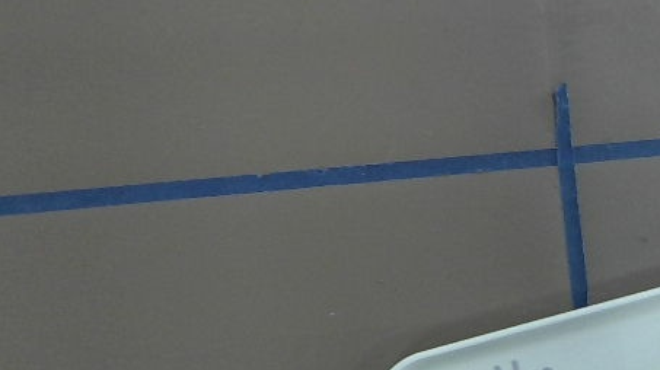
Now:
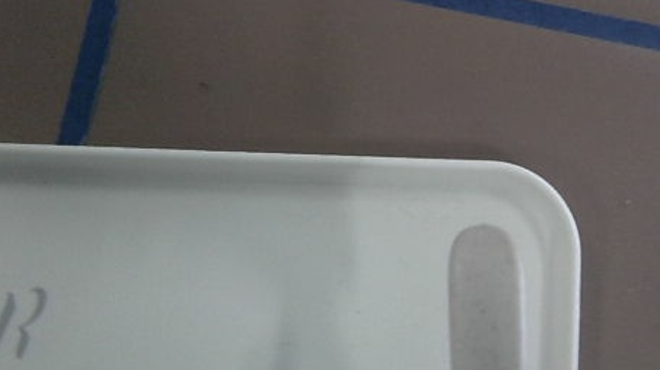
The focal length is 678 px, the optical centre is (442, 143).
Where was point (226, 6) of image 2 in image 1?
[640, 184]
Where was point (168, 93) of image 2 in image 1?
[625, 250]
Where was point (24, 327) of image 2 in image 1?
out of view
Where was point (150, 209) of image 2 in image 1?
[642, 326]
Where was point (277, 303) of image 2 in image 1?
out of view
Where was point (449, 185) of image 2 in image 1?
out of view
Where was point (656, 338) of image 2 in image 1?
out of view
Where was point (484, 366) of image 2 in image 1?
out of view
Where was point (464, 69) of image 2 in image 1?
out of view
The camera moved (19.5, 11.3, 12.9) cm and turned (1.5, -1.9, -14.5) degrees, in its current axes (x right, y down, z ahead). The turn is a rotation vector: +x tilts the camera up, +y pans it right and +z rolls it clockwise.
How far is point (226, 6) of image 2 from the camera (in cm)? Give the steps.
Match in image 1: (640, 184)
Lens distortion: small
With the camera's turn undone = (640, 184) rotated by (-1.5, 1.9, 14.5) degrees = (646, 254)
Disparity in x = 646 - 226 = 420 px
Pixels from centre = 646 - 442 = 204 px
Depth = (focal length × move right - pixels from centre × move ahead) / disparity = (678 × 19.5 - 204 × 12.9) / 420 = (13221 - 2631.6) / 420 = 10589.4 / 420 = 25.2 cm
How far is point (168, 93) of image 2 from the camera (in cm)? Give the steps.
Match in image 1: (625, 250)
Lens distortion: small
With the camera's turn undone = (625, 250) rotated by (-1.5, 1.9, 14.5) degrees = (615, 315)
Disparity in x = 615 - 168 = 447 px
Pixels from centre = 615 - 442 = 173 px
Depth = (focal length × move right - pixels from centre × move ahead) / disparity = (678 × 19.5 - 173 × 12.9) / 447 = (13221 - 2231.7) / 447 = 10989.3 / 447 = 24.6 cm
